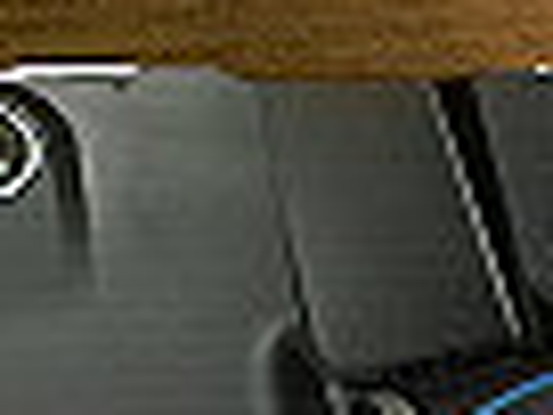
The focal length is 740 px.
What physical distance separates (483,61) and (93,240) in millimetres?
488

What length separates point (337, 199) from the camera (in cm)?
57.7

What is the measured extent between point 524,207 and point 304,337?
220mm

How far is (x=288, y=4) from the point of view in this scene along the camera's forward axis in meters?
0.750

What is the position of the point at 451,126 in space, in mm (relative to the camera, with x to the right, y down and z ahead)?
(154, -72, 636)

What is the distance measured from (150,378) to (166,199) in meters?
0.114

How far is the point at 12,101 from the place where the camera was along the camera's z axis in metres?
0.482

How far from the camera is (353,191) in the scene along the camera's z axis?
0.585m

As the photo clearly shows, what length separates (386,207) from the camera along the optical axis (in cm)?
58.6

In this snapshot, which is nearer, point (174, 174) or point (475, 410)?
point (475, 410)

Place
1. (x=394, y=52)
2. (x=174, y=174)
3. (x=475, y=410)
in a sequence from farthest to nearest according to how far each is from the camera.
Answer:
(x=394, y=52), (x=174, y=174), (x=475, y=410)

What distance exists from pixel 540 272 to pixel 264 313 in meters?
0.231

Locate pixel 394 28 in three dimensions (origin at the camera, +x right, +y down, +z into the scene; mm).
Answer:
(122, -186, 759)

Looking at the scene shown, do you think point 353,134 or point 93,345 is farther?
point 353,134

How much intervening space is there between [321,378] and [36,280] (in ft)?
0.597

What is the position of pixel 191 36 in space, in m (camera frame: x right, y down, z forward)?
(-0.076, -0.159, 0.713)

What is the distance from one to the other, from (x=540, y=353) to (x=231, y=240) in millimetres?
240

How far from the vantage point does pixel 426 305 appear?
0.562 m

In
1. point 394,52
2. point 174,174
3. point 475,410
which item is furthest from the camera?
point 394,52

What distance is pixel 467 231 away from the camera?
0.600 meters

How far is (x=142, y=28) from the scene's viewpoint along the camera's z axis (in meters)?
0.695

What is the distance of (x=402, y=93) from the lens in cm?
64.4

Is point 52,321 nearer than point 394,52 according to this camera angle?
Yes
